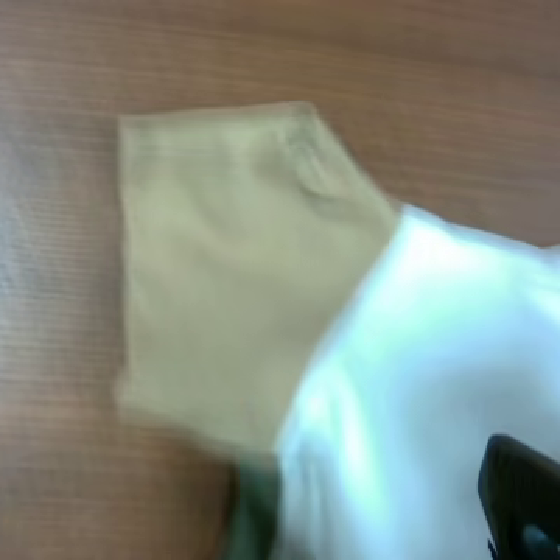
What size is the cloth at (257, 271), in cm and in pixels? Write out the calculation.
Actual size ≈ 12.3 cm
Endpoints: (255, 455), (259, 106)
Size in the image = sqrt((259 - 255)^2 + (455 - 106)^2) = 349 px
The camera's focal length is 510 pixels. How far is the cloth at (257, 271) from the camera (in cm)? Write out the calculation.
Depth = focal length * actual size / size in the image = 510 * 12.3 / 349 = 18.0 cm
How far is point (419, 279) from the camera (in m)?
0.18
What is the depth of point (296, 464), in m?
0.17
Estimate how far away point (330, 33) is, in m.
0.19
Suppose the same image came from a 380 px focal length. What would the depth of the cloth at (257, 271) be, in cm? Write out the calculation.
Depth = focal length * actual size / size in the image = 380 * 12.3 / 349 = 13.4 cm
